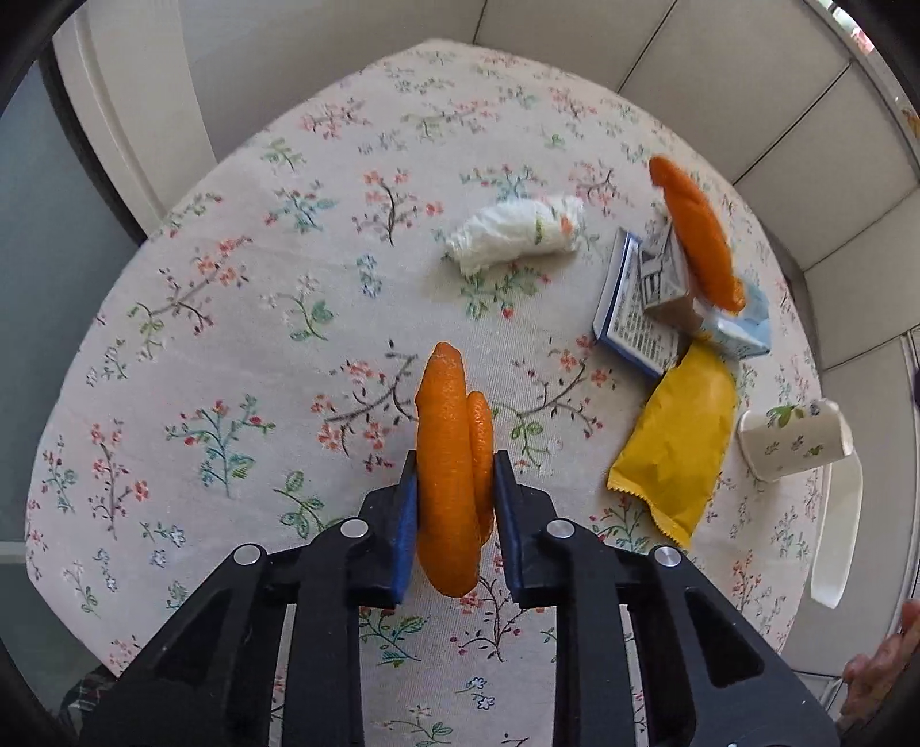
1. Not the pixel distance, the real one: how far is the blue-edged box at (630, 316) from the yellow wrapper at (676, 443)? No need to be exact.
roughly 0.07 m
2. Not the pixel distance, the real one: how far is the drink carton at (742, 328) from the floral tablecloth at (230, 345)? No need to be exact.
roughly 0.30 m
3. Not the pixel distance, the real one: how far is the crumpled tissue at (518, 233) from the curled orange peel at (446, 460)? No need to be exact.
roughly 0.12 m
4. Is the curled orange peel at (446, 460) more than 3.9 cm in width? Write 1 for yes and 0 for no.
0
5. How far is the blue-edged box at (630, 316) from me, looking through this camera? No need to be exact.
Around 0.18 m.
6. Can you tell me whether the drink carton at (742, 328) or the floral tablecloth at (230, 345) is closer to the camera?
Going with the floral tablecloth.
